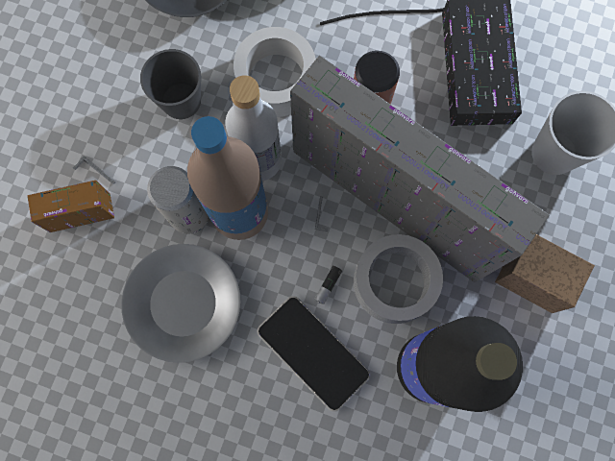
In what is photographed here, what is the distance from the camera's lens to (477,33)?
0.923 m

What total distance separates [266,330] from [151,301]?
0.153 metres

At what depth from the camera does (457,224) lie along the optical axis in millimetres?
743

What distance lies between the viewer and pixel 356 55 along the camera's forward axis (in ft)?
3.150

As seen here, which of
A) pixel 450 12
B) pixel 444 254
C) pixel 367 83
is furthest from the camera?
pixel 450 12

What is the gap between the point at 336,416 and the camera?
2.812 ft

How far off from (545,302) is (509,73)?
30.3 centimetres

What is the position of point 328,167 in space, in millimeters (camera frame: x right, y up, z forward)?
(26, 81, 883)

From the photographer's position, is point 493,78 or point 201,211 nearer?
point 201,211

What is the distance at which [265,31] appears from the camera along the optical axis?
91.5 cm

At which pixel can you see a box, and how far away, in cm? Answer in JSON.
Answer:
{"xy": [70, 206], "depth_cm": 84.6}

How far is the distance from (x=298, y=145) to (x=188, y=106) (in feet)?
0.495

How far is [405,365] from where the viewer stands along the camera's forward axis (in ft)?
2.586

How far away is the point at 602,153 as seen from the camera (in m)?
0.829

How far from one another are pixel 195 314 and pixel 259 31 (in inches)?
15.06

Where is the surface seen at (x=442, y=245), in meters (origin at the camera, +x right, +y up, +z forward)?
(0.166, -0.018, 0.845)

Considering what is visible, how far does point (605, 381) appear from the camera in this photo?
867mm

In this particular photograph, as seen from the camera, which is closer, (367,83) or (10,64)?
(367,83)
